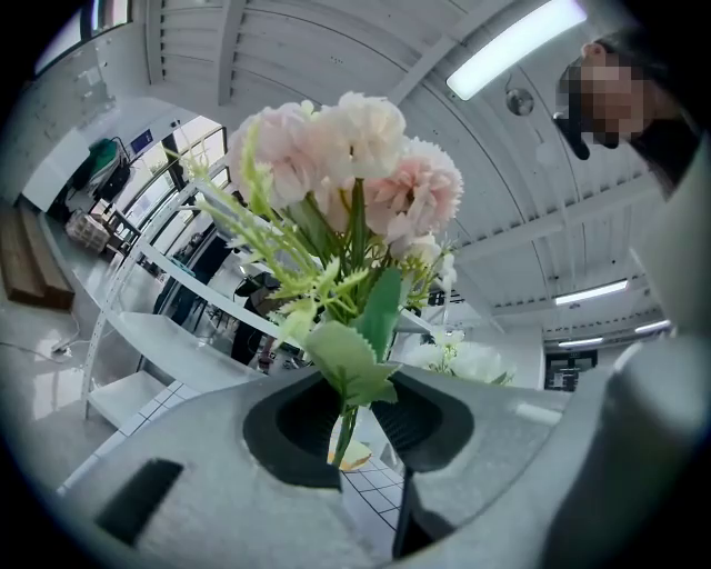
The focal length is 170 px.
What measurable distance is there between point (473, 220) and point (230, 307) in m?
2.532

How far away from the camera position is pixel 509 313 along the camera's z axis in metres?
2.926

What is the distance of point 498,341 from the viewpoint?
3.593 meters

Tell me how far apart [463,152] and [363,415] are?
8.461 feet

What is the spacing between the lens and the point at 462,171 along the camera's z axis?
139.2cm

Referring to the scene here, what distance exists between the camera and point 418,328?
1.281 metres

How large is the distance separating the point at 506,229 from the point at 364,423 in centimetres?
262.1

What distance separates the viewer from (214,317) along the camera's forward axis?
3634 mm

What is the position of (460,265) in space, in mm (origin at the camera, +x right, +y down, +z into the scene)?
(1762, -274, 2558)

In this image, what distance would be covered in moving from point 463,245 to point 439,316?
1416mm

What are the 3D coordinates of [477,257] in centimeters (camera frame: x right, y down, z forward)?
(168.0, -33.3, 202.2)

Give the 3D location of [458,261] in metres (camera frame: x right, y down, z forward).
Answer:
(1.560, -0.298, 2.320)

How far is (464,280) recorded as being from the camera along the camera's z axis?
270.7 centimetres

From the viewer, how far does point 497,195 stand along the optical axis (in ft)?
4.599

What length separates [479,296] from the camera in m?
2.949

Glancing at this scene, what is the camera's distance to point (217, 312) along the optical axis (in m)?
3.826
